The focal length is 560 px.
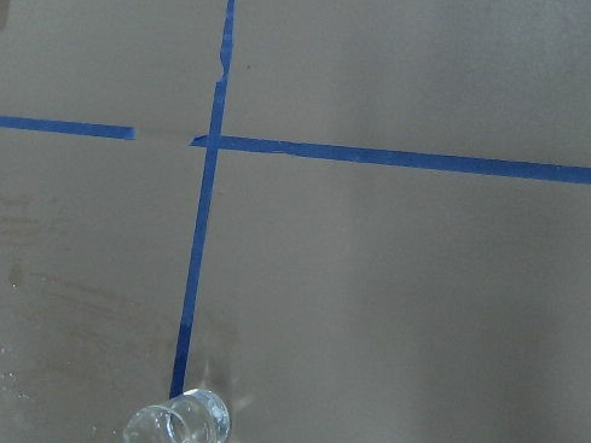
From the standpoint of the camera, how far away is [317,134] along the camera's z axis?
394mm

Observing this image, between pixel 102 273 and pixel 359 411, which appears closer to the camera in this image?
pixel 359 411

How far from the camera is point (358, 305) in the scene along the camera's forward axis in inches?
14.86

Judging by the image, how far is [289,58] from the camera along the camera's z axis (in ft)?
1.327

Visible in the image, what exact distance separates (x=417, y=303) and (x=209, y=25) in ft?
0.845

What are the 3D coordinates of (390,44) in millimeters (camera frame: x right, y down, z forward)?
(65, -121, 379)

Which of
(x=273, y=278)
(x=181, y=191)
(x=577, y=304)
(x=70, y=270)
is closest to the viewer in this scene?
(x=577, y=304)

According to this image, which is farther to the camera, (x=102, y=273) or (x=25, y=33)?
(x=25, y=33)

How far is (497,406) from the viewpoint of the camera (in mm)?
344

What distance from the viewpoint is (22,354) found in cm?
47.4

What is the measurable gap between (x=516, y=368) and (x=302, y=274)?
15.2 cm

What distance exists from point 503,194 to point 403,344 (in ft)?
0.383

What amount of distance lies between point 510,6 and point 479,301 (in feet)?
0.624

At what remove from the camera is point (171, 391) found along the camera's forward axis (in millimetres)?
424

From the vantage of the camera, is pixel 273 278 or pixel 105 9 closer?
pixel 273 278

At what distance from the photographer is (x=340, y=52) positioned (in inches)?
15.40

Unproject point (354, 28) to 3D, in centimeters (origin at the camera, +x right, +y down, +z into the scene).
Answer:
(4.1, -13.5, 38.9)

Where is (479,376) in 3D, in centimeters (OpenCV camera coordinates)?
(11.6, 9.8, 34.8)

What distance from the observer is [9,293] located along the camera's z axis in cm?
48.2

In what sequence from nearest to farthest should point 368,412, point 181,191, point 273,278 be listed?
point 368,412, point 273,278, point 181,191

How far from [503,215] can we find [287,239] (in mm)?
147

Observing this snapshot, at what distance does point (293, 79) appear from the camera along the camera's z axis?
40.2 cm

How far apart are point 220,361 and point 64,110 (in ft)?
0.804
